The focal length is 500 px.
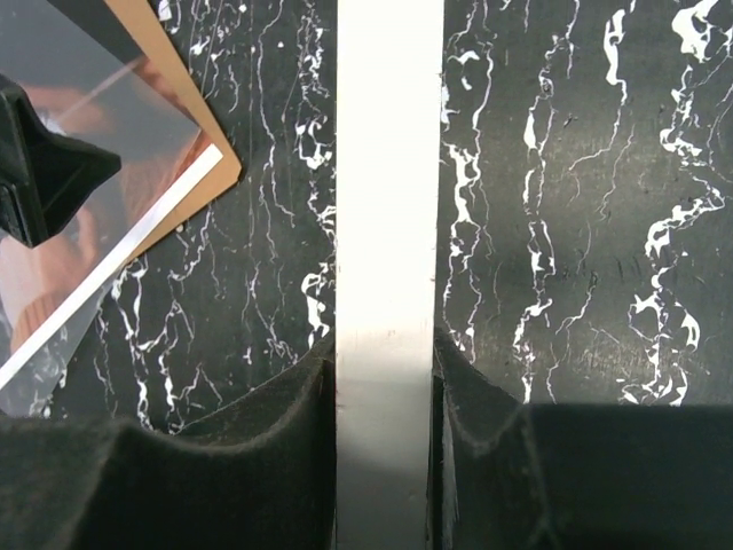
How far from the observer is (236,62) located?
45.1 cm

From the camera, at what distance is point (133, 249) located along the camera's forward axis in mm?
508

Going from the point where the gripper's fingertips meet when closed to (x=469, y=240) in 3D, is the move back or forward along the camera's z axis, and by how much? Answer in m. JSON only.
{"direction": "forward", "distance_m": 0.254}

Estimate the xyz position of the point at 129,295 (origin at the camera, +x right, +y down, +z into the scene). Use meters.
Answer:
(-0.237, 0.021, 0.522)

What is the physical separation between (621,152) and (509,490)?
378 millimetres

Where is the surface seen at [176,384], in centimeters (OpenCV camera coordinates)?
(-19.0, 11.1, 51.6)

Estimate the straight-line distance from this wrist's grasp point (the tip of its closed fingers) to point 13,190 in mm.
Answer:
231

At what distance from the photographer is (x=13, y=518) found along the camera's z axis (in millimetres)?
31

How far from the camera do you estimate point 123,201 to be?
50.4cm

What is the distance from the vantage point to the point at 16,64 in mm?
526

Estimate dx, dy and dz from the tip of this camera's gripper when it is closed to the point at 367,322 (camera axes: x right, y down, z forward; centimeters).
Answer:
(-0.5, -1.0, -4.9)

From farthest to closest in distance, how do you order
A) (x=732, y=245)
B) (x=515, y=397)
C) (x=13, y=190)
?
(x=515, y=397) > (x=732, y=245) > (x=13, y=190)

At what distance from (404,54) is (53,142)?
0.26 meters

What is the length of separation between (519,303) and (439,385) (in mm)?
316

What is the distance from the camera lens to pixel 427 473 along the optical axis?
0.10 m

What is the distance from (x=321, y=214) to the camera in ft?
1.45

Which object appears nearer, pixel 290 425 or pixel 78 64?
pixel 290 425

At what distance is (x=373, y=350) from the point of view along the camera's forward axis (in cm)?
10.1

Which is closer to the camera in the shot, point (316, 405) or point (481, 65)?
point (316, 405)

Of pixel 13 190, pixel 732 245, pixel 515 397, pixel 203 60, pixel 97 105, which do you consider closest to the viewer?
pixel 13 190

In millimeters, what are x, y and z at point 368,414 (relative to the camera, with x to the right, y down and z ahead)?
(1, 29, 102)

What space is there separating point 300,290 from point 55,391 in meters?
0.33

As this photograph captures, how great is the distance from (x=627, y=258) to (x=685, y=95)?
0.406 feet

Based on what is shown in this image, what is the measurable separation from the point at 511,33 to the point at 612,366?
27.1cm

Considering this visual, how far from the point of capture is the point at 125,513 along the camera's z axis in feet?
0.12

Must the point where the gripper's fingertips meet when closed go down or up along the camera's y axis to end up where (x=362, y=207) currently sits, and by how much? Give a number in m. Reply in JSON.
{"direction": "up", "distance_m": 0.032}
